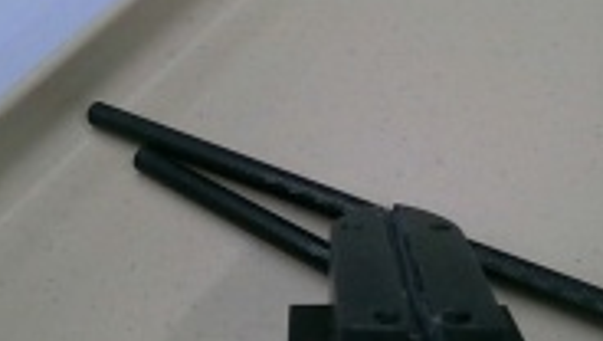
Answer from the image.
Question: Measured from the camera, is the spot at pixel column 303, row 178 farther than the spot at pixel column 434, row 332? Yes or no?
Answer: yes

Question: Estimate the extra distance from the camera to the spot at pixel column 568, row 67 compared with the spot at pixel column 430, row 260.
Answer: 5.6 cm

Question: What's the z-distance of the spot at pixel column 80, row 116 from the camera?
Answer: 13.2 cm

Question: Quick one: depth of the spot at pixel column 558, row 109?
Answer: 13.2 cm

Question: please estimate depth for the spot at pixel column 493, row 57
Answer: 13.9 cm

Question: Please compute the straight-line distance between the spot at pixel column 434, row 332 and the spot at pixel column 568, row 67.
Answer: 8.7 cm

